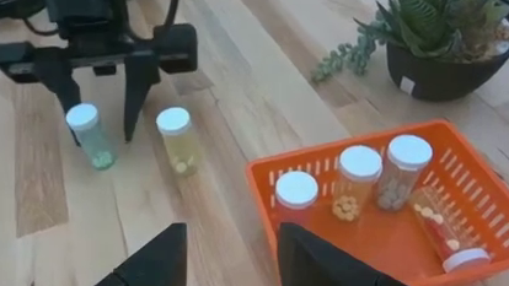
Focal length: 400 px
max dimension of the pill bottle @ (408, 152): 6 centimetres
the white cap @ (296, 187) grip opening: 3 centimetres
